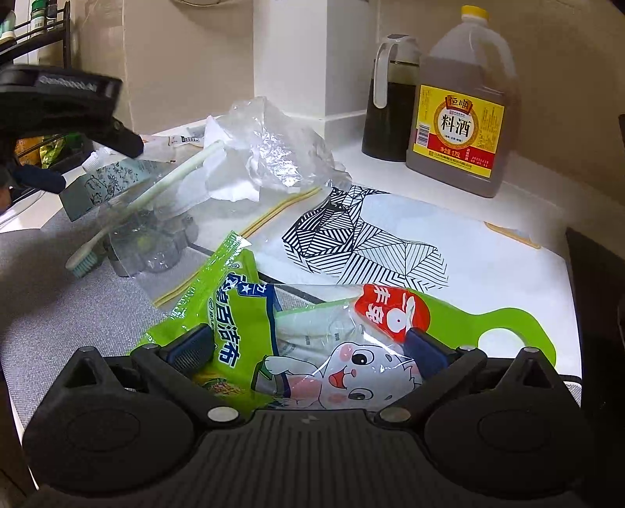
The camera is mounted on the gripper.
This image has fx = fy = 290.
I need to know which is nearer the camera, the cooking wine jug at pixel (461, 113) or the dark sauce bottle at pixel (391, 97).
The cooking wine jug.
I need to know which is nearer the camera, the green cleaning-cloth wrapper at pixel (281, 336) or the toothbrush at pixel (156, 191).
The green cleaning-cloth wrapper.
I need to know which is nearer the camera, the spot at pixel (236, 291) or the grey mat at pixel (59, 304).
The spot at pixel (236, 291).
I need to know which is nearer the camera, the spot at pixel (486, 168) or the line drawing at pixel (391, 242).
The line drawing at pixel (391, 242).
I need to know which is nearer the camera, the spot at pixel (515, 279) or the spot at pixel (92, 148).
The spot at pixel (515, 279).
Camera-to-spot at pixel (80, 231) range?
Around 24.0 centimetres.
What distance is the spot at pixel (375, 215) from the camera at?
Around 23.6 centimetres.
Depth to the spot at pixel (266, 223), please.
Around 21.8 centimetres.
